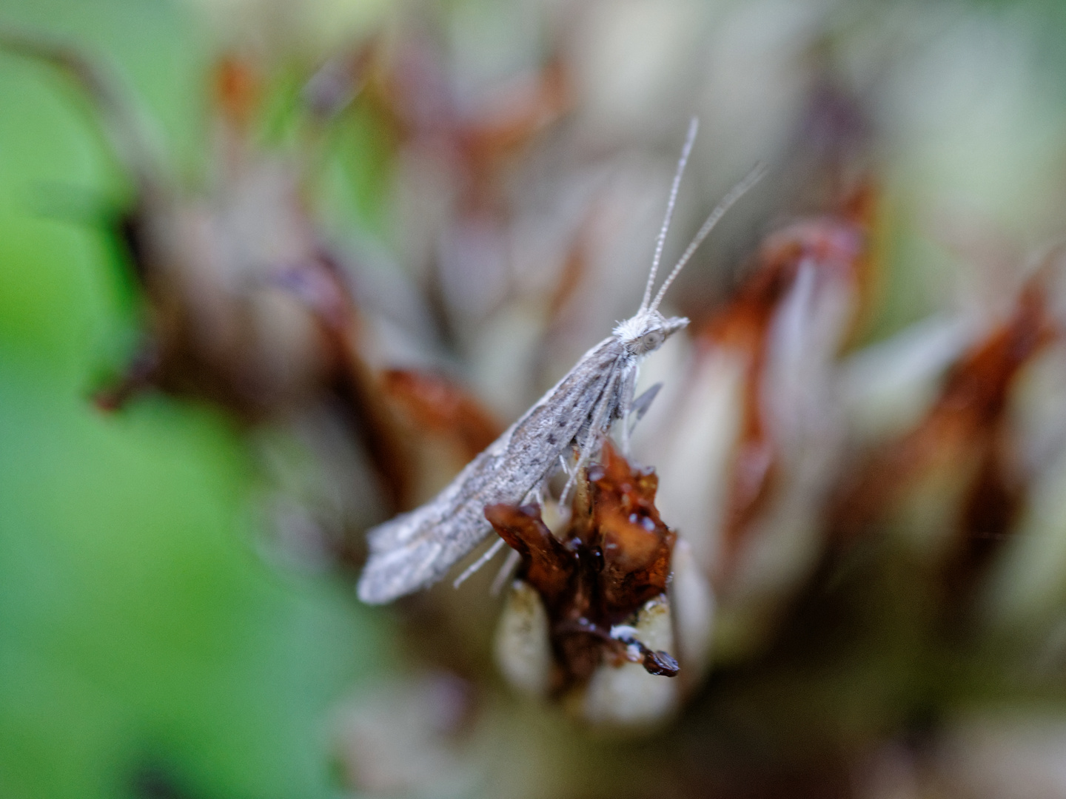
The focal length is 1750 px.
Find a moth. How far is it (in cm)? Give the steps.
Pixel: (536, 437)
Opposite edges: (380, 603), (759, 170)
Apparent size = √((759 − 380)² + (603 − 170)²) = 575 px
Physical size ≈ 1.1 cm
Distance from the camera = focal length × physical size ÷ apparent size = 1750 × 1.1 ÷ 575 = 3.3 cm
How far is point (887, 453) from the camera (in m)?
0.04
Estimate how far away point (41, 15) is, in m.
0.04
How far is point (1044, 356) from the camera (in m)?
0.03
